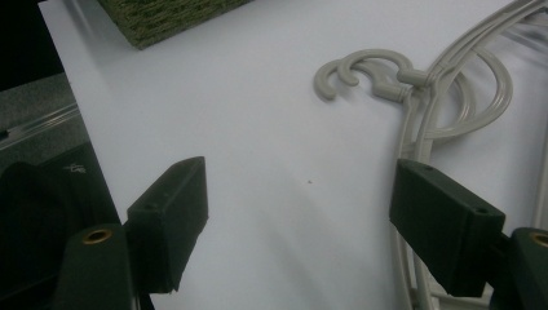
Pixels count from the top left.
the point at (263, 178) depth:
21.2 cm
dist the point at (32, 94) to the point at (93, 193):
136.2 cm
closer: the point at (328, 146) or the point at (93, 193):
The point at (328, 146)
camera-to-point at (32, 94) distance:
126.0 cm
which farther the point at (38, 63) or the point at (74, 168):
The point at (38, 63)
